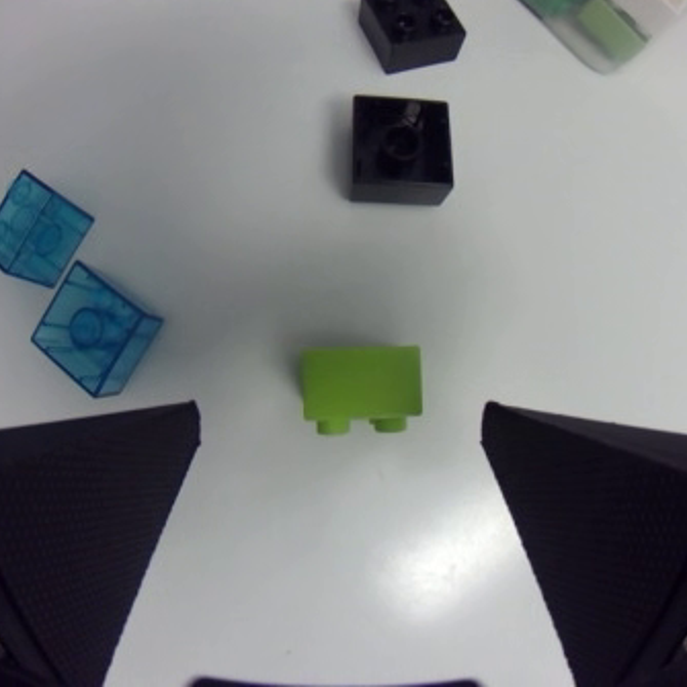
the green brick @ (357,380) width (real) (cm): 1.8
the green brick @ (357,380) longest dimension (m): 0.031
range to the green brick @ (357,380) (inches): 4.8
